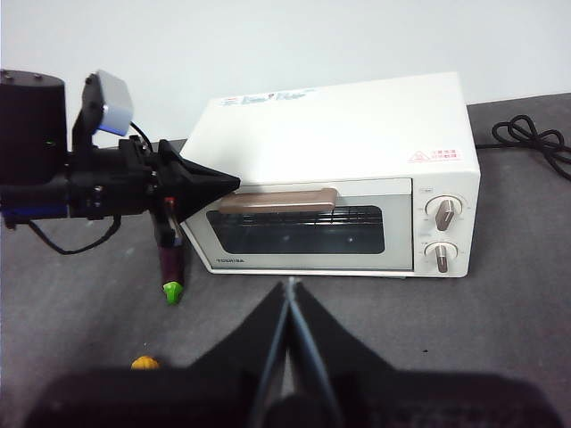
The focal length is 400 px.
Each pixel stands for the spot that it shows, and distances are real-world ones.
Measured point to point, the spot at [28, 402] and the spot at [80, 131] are 41 cm apart.
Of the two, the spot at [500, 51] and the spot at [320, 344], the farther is the spot at [500, 51].
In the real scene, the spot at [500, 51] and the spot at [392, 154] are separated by 46 cm, point to point.
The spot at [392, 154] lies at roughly 44 cm from the camera.
